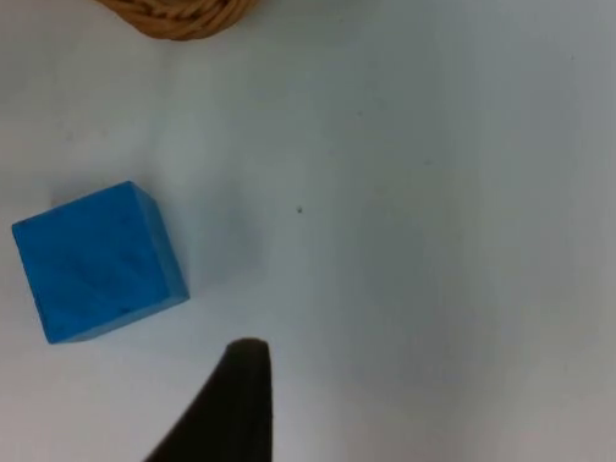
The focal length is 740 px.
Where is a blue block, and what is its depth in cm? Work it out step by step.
Location: (100, 263)
Edge pixels: (31, 286), (168, 238)
Apparent size = sqrt((168 - 31)**2 + (286 - 238)**2) = 145 px
Real size ~ 5.9 cm
Distance = focal length * real size / apparent size = 740 * 5.9 / 145 = 30.1 cm
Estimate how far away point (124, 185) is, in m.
0.298
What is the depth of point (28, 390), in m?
0.331
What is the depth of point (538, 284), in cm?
33.7
